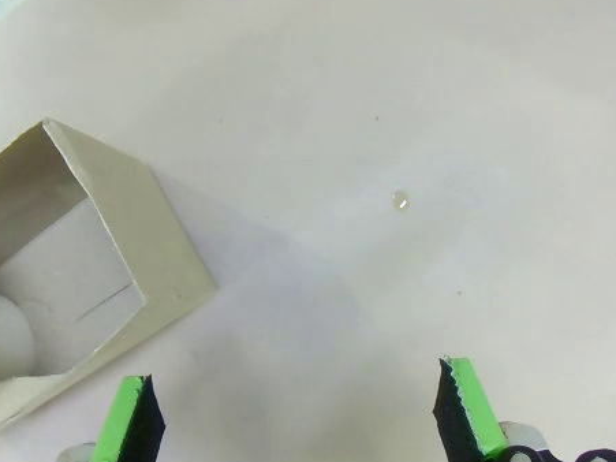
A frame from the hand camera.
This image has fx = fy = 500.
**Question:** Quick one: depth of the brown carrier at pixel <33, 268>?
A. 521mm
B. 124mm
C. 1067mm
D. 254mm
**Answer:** D. 254mm

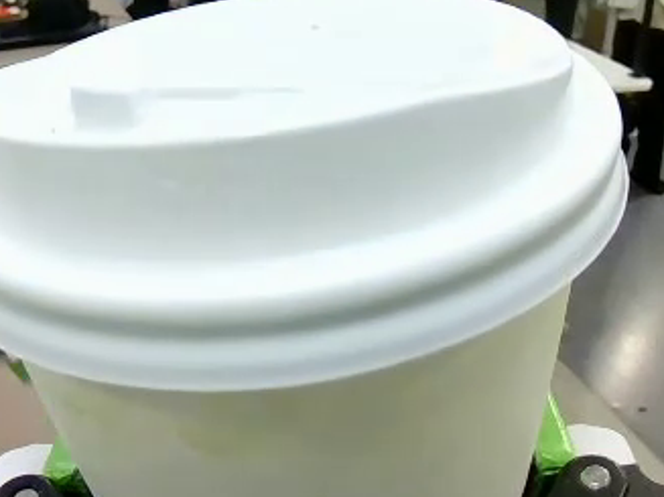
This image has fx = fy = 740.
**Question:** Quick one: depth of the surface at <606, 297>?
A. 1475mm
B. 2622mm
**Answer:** B. 2622mm

